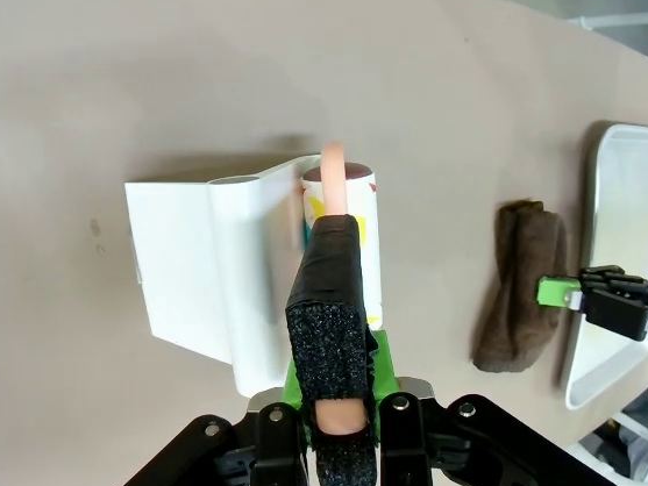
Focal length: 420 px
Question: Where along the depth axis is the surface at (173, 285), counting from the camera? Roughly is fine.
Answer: 23 centimeters.

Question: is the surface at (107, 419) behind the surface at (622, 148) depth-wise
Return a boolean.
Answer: False

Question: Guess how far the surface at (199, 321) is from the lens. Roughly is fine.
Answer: 23 centimeters.

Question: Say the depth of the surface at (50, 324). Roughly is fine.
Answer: 23 centimeters.

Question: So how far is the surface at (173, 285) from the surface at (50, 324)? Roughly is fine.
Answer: 10 centimeters.

